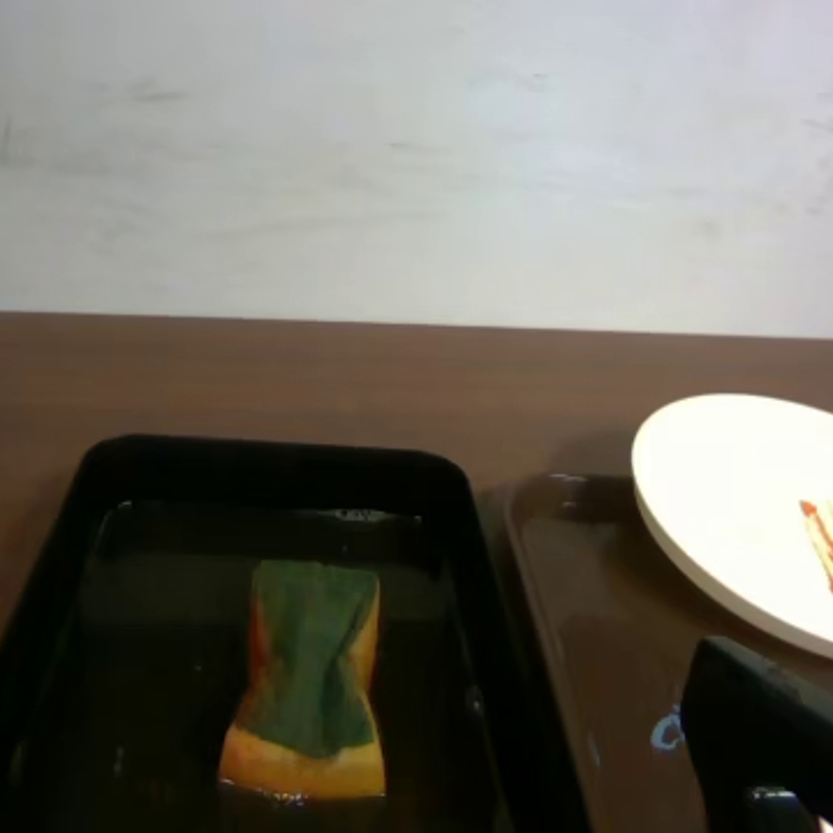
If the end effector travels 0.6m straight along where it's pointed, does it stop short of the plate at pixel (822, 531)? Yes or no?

no

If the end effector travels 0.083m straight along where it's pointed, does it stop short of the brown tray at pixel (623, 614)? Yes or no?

yes

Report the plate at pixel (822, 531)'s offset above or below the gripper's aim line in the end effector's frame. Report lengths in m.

0.156 down

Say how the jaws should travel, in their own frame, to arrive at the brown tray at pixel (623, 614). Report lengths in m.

0.143 right / 0.165 down / 0.205 forward

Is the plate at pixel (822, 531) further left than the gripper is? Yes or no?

no

